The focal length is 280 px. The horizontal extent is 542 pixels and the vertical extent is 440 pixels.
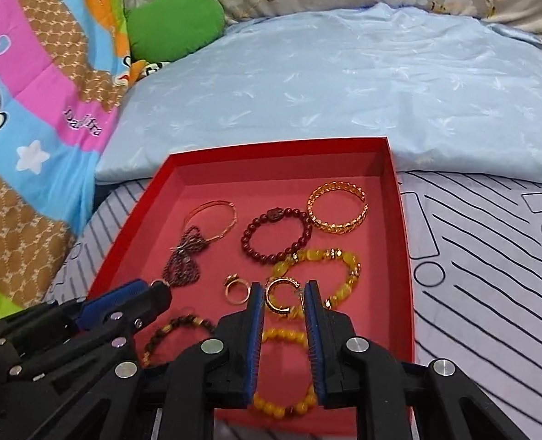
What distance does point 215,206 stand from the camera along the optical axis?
0.299 metres

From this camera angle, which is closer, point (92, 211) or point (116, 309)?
point (116, 309)

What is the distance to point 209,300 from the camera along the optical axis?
0.226m

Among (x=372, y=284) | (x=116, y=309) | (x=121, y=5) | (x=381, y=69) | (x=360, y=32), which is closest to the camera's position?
(x=116, y=309)

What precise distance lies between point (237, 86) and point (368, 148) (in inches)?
11.13

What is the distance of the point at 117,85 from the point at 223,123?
0.387 metres

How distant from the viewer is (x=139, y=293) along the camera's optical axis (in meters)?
0.143

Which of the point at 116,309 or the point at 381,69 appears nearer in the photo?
the point at 116,309

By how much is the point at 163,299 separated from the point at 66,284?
0.738 ft

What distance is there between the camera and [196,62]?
0.643 m

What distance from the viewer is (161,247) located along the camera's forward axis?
0.279 meters

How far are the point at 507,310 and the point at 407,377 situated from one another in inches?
6.41

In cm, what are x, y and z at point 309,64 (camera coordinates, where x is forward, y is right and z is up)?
(44.5, 6.5, 27.4)

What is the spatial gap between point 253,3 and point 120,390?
1068 millimetres

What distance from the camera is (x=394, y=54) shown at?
0.432 metres

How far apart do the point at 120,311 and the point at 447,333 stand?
0.204m

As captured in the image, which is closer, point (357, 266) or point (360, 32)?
point (357, 266)

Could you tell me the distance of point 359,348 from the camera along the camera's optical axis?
0.240ft

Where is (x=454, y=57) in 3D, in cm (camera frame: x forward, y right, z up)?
(40.6, 35.7, 32.5)

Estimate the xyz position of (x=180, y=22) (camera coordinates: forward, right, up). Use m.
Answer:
(0.704, -0.293, 0.620)

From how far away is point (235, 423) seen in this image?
0.153 metres

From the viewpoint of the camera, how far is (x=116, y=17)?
2.007 feet

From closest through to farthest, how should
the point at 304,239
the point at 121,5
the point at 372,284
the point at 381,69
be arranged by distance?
the point at 372,284 < the point at 304,239 < the point at 381,69 < the point at 121,5
